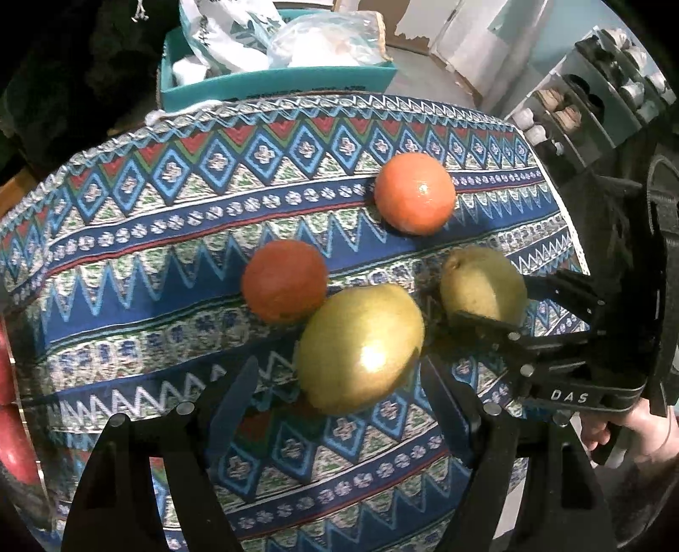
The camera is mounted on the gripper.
How far is pixel x=244, y=229 from me, looking through this camera, in mm?
around 167 millimeters

What's the z-distance of pixel x=308, y=305 from the camera, in mm?
around 134 millimeters

Compared with pixel x=353, y=491, is pixel x=551, y=268 closer to the camera?
no

Out of pixel x=386, y=356 and pixel x=283, y=363, which is closer in?
pixel x=386, y=356

Estimate the camera's range to pixel x=338, y=362. Measure in mm.
around 110 millimeters

Work out how far pixel x=283, y=363 is from pixel x=338, y=362. Measure in mm.
around 57 millimeters

What's the as-the-crow-flies distance from pixel x=244, y=229 to pixel x=353, y=491, in mm?
around 194 millimeters

